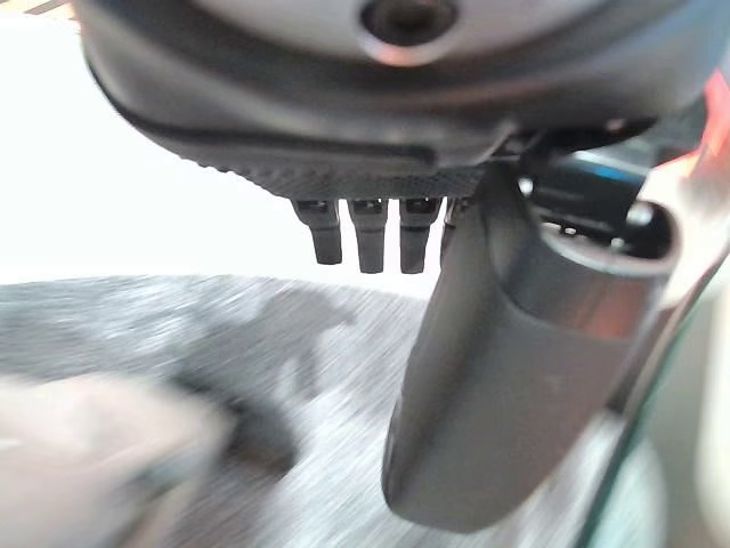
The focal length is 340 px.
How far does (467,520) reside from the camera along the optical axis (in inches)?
3.47

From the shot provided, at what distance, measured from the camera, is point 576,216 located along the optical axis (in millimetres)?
51

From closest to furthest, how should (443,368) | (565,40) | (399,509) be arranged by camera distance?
(565,40), (443,368), (399,509)

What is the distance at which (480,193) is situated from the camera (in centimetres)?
5.8

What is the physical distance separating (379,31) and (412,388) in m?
0.062

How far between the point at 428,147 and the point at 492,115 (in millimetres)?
10

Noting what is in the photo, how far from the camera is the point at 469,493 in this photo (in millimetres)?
79

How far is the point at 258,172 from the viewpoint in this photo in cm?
6.8

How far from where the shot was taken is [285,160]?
0.201 feet

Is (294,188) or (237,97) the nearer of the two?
(237,97)

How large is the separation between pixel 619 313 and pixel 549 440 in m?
0.029

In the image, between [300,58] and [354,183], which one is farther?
[354,183]

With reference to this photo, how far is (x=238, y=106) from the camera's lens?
4.9cm

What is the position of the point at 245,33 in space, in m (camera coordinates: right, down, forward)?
(-0.016, -0.030, 0.041)

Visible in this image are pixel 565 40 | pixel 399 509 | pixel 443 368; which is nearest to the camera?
pixel 565 40

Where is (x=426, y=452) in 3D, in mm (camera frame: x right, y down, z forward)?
(9, 35, 74)

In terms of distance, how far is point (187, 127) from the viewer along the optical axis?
0.055m

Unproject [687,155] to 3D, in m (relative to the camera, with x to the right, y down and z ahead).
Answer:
(0.044, -0.019, 0.050)

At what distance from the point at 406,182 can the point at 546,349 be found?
4.5 cm

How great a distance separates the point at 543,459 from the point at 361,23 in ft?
0.251

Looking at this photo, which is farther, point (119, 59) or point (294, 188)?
point (294, 188)

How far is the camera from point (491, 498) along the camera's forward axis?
3.11 inches
